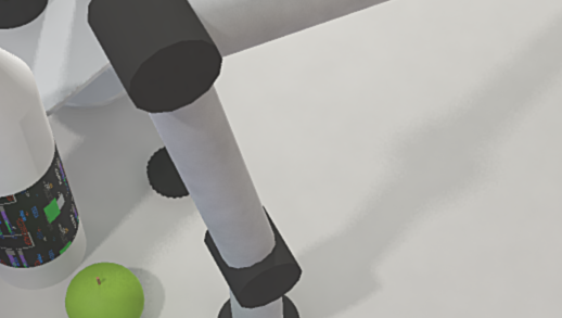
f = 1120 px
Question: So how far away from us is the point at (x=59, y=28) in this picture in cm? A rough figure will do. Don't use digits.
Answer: One hundred eight centimetres.

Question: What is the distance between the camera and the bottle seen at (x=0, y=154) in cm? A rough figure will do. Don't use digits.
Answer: Eighty-seven centimetres.

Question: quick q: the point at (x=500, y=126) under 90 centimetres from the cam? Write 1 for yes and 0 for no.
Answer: 0

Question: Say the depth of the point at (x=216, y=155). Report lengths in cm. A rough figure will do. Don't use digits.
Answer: Seventy-one centimetres.

